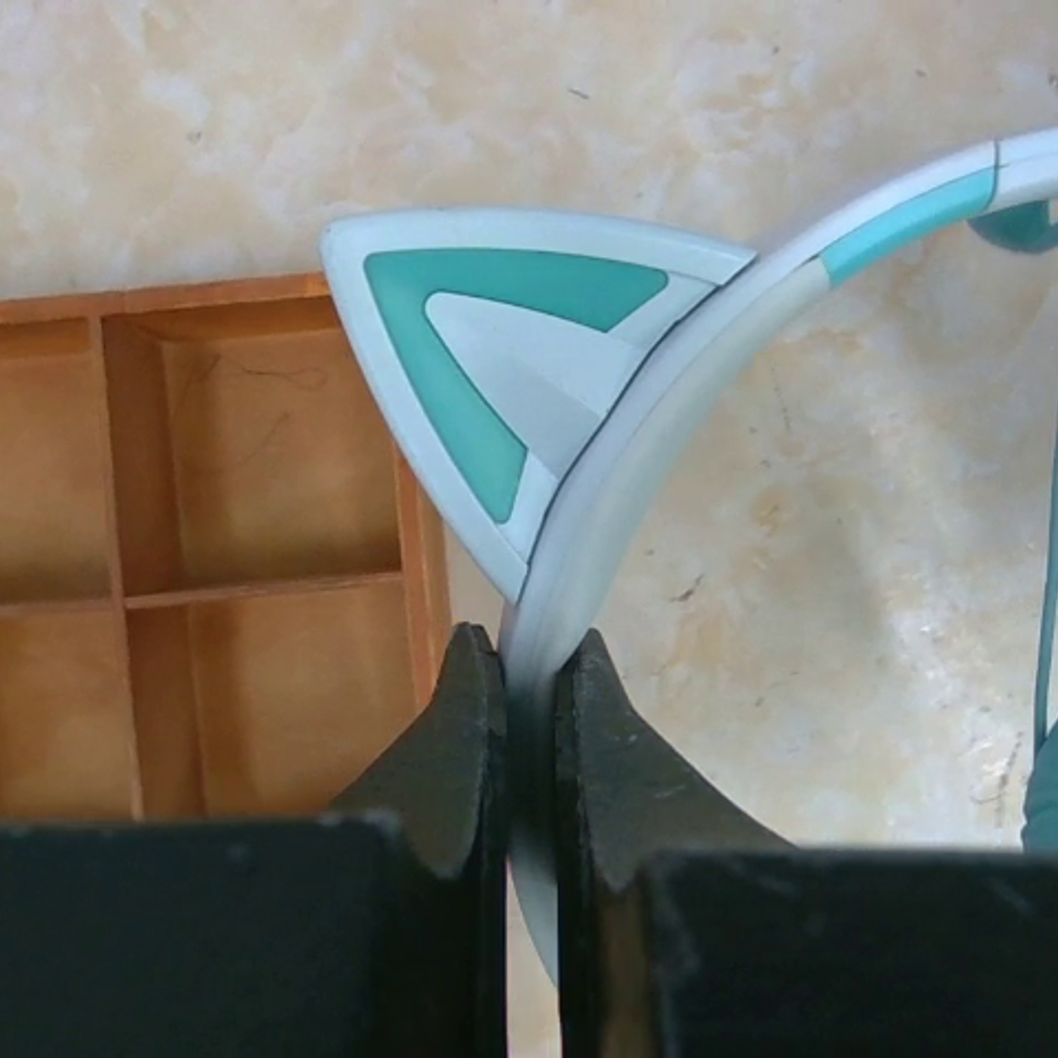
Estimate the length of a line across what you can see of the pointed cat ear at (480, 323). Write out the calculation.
Physical span ≈ 3.9 cm
Opposite edges: (335, 223), (607, 411)
Span in pixels = √((607 - 335)² + (411 - 223)²) = 331 px
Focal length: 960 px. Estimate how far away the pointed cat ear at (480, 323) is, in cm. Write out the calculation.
Depth = focal length · physical span / span in pixels = 960 · 3.9 / 331 = 11.3 cm
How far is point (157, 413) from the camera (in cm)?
30.6
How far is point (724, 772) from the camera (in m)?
0.314
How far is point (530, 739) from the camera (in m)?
0.122
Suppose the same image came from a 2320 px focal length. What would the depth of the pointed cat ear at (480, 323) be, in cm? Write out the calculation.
Depth = focal length · physical span / span in pixels = 2320 · 3.9 / 331 = 27.3 cm
